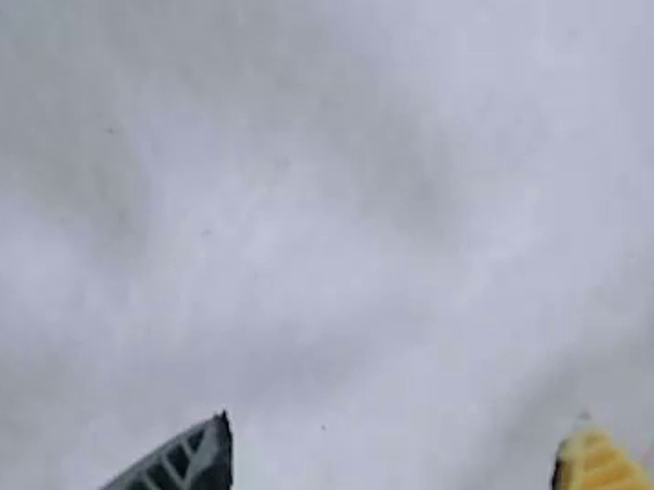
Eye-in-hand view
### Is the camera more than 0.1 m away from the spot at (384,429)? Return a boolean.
True

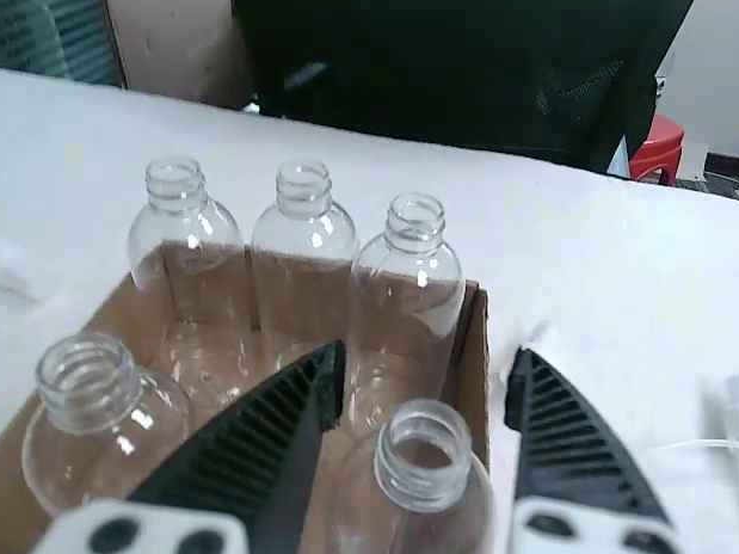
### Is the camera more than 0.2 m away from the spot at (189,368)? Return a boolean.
True

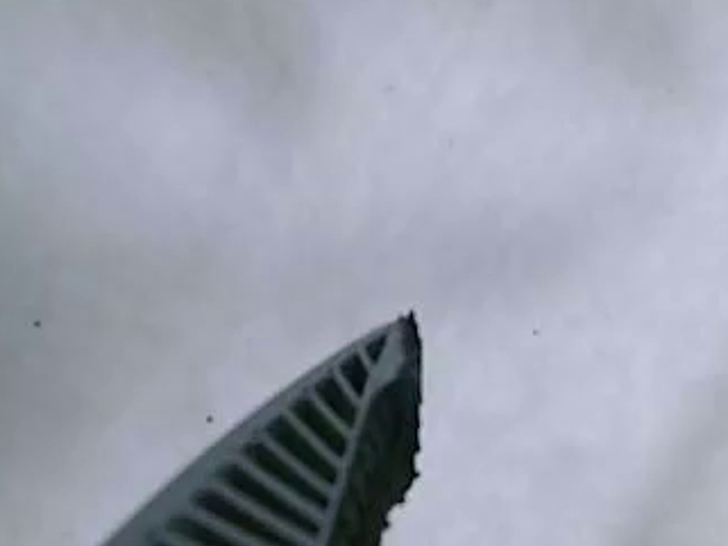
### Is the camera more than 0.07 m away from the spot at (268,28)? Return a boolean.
True

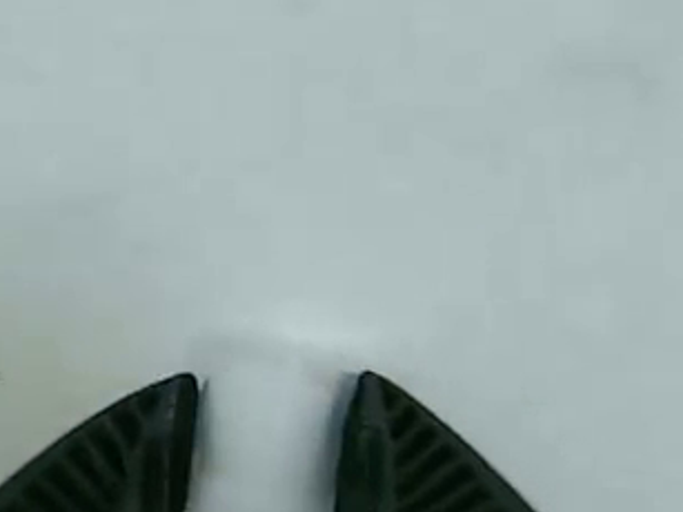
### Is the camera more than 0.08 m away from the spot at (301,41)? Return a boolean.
True

